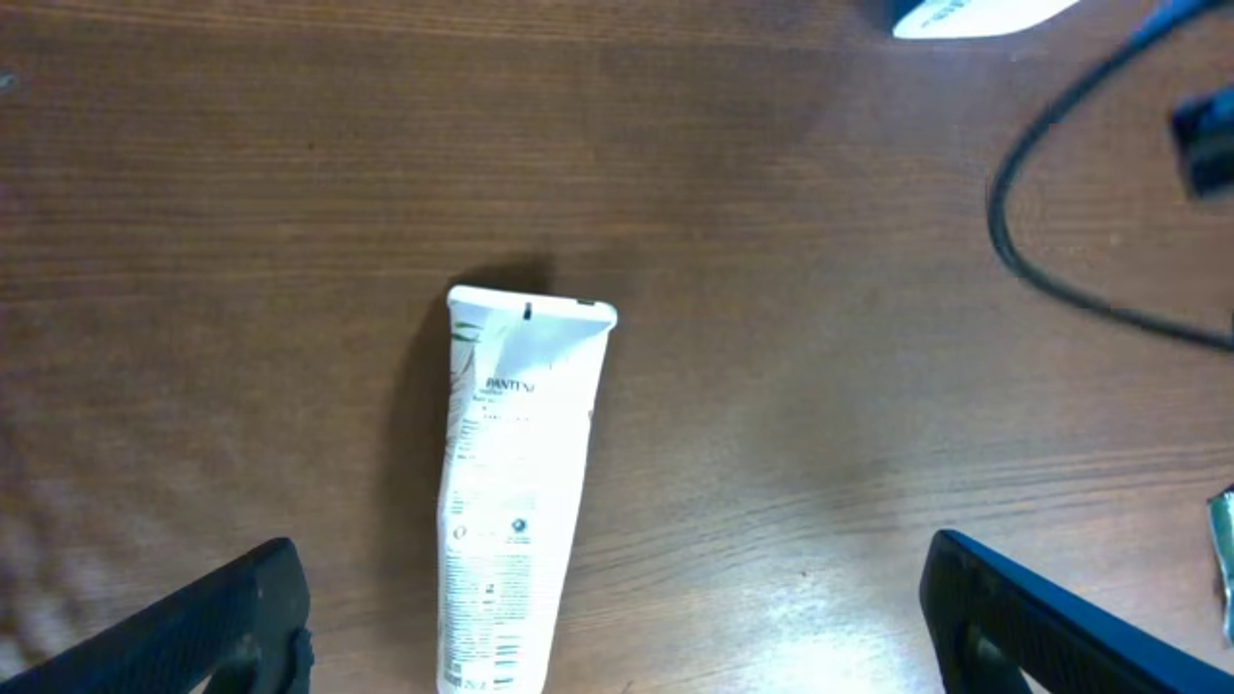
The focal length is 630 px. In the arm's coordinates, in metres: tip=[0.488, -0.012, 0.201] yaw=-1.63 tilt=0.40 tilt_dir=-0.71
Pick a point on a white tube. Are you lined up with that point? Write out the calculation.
White tube: pixel (529, 338)
Spot straight below the gripper: (510, 371)
Offset right in the image ≈ 0.008 m
Offset up in the image ≈ 0.014 m
Image right, in the arm's axes = (cos(yaw), sin(yaw)) = (cos(-1.63), sin(-1.63)) = (-0.059, -0.998)
Image up, in the arm's axes = (-sin(yaw), cos(yaw)) = (0.998, -0.059)
Move = offset right × image right + offset up × image up = 0.008 × (-0.059, -0.998) + 0.014 × (0.998, -0.059) = (0.013, -0.009) m
Target = tip + move = (0.488, -0.012) + (0.013, -0.009) = (0.501, -0.021) m
Length of the move = √(0.013² + (-0.009)²) = 0.016 m
Lined up (within 0.02 m)? 0.016 < 0.02, so yes
